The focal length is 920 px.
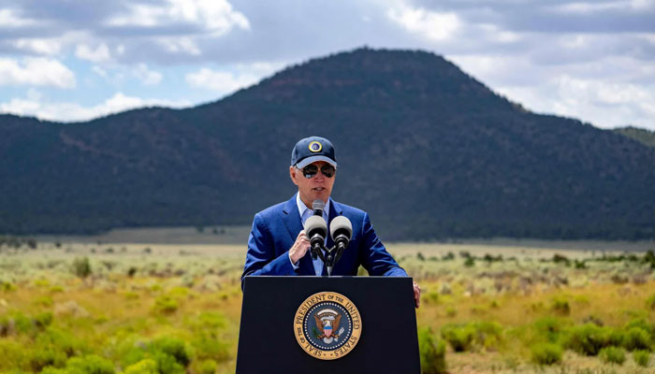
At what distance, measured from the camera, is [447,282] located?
96.0ft

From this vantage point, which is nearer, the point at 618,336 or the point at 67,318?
the point at 618,336

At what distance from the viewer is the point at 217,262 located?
165 ft

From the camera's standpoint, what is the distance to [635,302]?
1922 cm

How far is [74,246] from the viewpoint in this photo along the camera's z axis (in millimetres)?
76125

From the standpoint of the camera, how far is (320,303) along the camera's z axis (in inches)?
181

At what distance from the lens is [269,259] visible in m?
5.36

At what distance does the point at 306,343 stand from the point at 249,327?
0.99 feet

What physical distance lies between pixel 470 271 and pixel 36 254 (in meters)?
35.8

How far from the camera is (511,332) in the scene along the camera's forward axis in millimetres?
15031

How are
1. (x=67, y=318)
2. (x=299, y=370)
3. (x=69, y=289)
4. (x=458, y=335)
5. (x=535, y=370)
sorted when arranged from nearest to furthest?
(x=299, y=370) < (x=535, y=370) < (x=458, y=335) < (x=67, y=318) < (x=69, y=289)

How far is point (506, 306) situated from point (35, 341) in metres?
10.4

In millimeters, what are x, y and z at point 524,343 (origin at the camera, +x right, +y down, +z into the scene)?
(3037, 2417, 14148)

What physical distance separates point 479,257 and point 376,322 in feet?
180

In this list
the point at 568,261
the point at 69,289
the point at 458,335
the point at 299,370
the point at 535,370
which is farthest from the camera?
the point at 568,261

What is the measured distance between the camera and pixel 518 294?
79.4ft

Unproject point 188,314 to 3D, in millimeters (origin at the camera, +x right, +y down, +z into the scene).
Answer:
(-3067, 2819, 20250)

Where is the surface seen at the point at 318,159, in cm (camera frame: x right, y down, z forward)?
(-5, -15, 509)

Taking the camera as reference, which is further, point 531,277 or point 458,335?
point 531,277

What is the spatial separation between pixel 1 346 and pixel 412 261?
120 ft

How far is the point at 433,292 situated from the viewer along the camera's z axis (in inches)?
927

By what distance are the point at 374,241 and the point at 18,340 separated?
10.8 metres

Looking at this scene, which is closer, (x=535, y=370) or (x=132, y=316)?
(x=535, y=370)
